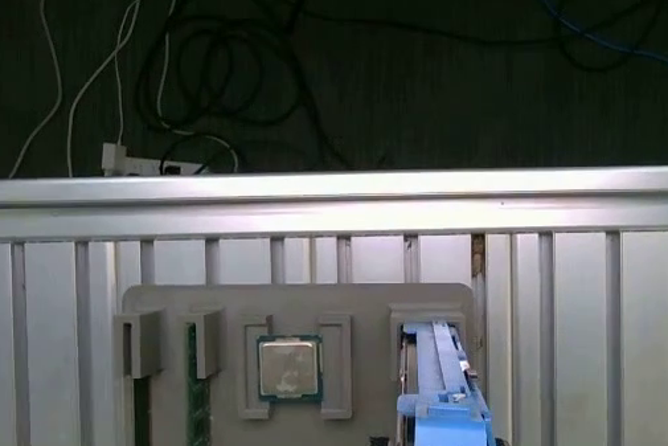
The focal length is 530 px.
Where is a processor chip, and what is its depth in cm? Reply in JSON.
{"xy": [290, 367], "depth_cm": 29.4}
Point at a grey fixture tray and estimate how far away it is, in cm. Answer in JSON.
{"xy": [303, 305], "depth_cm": 30.4}
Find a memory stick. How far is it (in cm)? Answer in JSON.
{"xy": [195, 424], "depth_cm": 28.7}
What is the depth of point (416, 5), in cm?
113.1
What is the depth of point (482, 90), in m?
1.133
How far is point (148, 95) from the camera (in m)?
1.153
